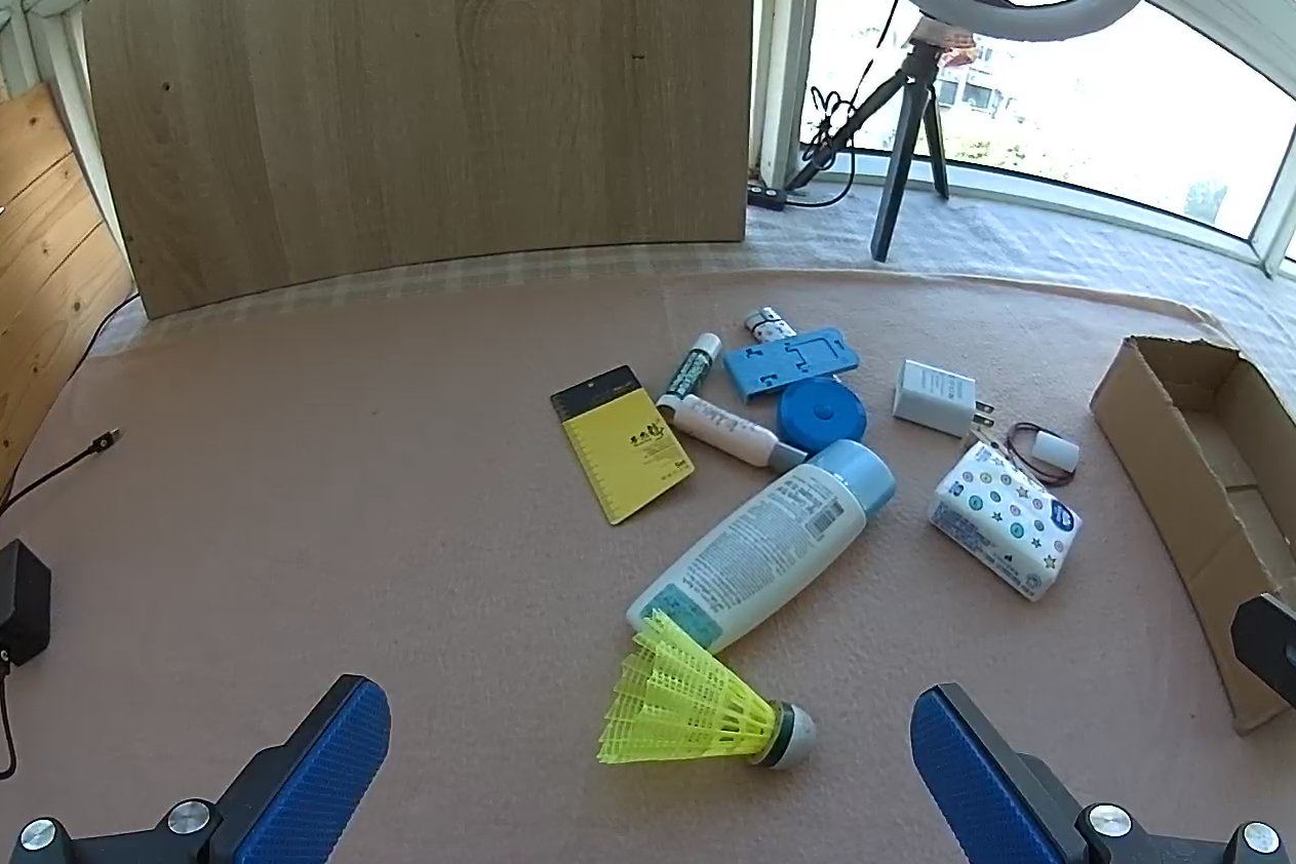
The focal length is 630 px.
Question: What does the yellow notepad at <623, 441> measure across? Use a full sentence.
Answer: The estimated width of the yellow notepad at <623, 441> is 49 millimetres.

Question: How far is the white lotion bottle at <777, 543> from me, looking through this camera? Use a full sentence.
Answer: The white lotion bottle at <777, 543> lies at roughly 271 millimetres from the camera.

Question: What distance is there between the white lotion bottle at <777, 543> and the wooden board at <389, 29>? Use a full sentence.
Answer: In the real scene, the white lotion bottle at <777, 543> and the wooden board at <389, 29> are separated by 436 millimetres, point to point.

